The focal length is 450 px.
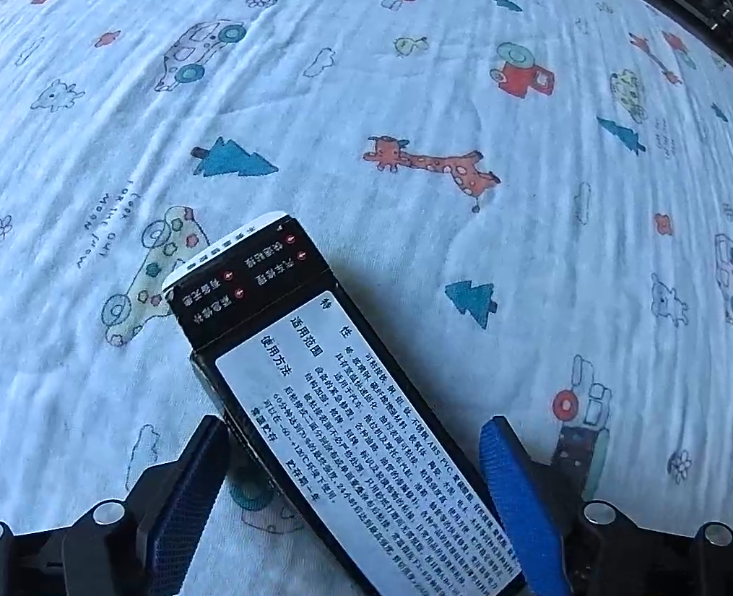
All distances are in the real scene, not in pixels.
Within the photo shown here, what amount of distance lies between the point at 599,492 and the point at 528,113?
161 mm

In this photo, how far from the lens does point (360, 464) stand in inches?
4.14

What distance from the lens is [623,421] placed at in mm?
141

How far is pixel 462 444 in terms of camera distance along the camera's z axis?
130mm

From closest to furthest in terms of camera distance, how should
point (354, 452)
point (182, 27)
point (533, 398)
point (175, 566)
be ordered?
point (175, 566)
point (354, 452)
point (533, 398)
point (182, 27)

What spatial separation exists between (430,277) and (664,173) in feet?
0.51

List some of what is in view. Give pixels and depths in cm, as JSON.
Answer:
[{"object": "white cloth", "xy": [424, 24], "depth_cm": 19.4}, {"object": "long black box", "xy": [345, 414], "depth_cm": 10.9}]

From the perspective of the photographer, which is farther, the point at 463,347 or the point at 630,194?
the point at 630,194

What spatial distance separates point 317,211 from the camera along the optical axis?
0.15 meters

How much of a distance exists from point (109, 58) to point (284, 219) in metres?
0.14

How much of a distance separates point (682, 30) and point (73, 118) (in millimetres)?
466

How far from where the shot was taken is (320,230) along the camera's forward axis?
0.15m

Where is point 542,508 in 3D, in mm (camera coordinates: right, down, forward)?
(36, 43, 78)

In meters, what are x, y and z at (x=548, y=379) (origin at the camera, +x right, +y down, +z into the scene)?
(0.062, 0.027, 0.141)

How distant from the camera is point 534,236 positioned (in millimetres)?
159

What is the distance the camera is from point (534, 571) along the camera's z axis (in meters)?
0.07

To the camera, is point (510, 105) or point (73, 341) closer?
point (73, 341)

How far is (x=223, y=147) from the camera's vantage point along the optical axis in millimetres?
151
